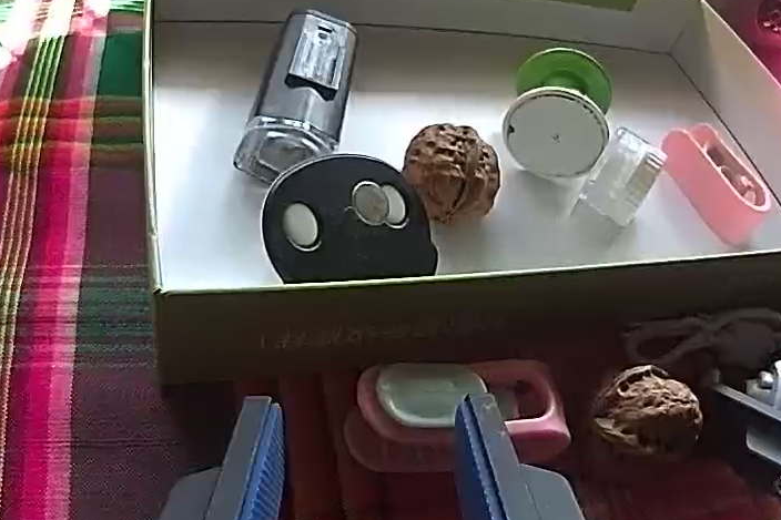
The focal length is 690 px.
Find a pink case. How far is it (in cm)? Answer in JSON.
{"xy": [732, 215], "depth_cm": 21.3}
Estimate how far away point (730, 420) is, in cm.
15.0
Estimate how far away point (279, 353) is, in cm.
14.2
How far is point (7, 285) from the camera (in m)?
0.152
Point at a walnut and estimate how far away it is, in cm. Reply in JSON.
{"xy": [449, 165], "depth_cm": 17.8}
